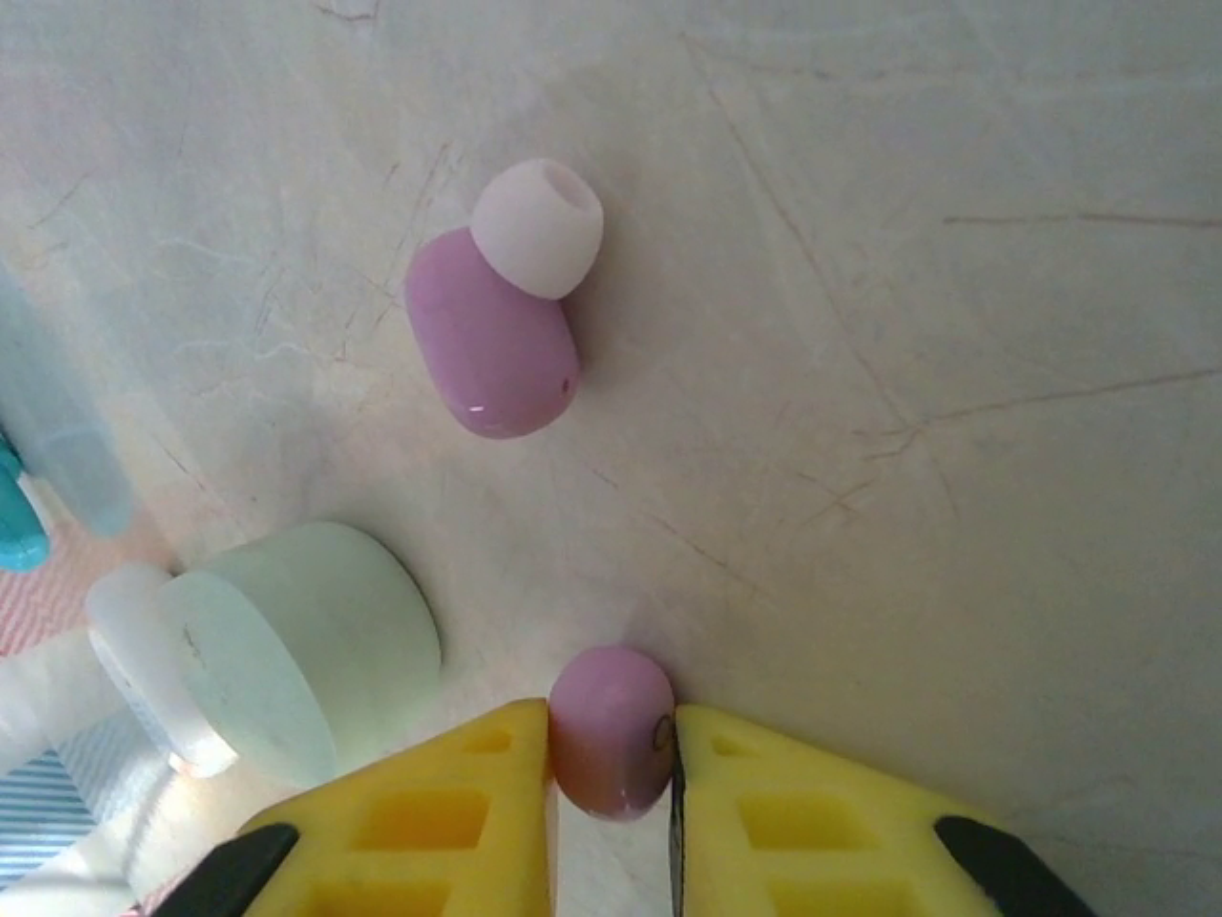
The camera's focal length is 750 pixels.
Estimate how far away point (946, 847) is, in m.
0.06
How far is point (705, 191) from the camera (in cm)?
6.5
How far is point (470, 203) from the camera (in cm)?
8.3
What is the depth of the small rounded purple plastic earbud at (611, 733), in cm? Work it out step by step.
Actual span: about 2.0 cm
Opposite edges: (611, 646), (611, 820)
Apparent span = 820 - 646 = 174 px
Distance from the camera = focal length * actual span / apparent span = 750 * 2.0 / 174 = 8.6 cm
